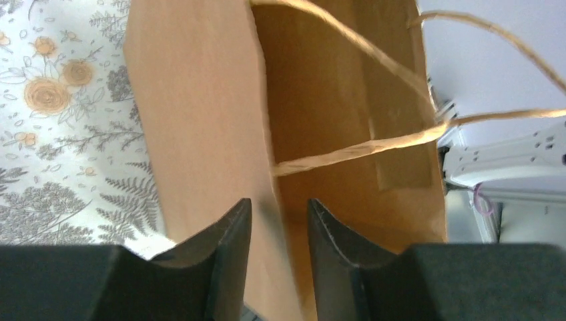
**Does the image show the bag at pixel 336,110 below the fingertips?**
no

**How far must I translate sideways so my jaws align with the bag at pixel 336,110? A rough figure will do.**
44 millimetres to the right

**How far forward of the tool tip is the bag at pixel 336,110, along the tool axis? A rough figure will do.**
~98 millimetres

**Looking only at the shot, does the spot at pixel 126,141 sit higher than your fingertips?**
yes

